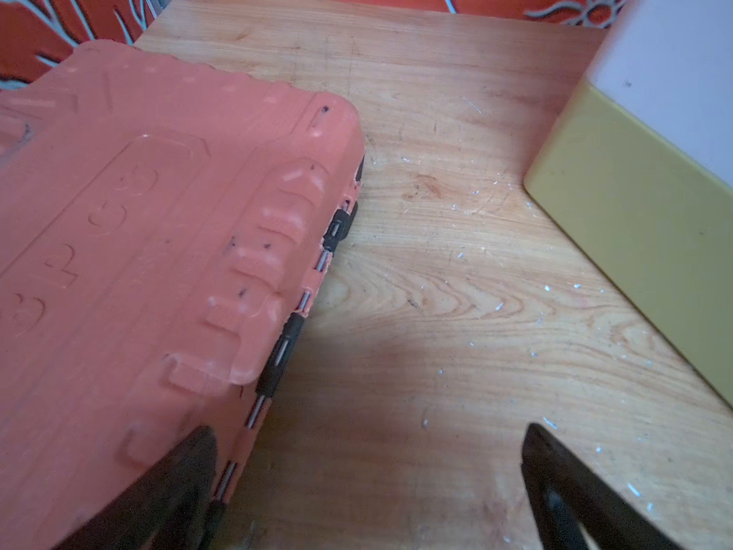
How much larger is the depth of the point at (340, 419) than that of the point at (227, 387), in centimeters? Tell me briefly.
4.5cm.
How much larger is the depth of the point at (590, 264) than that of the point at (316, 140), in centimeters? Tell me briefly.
3.6cm.
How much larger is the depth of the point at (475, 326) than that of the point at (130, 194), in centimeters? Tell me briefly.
3.4cm.
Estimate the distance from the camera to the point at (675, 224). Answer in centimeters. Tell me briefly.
14.3cm.
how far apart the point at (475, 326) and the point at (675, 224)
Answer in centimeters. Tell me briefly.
Estimated: 10.2cm.
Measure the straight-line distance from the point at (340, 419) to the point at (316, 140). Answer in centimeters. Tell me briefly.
Somewhere around 13.0cm.
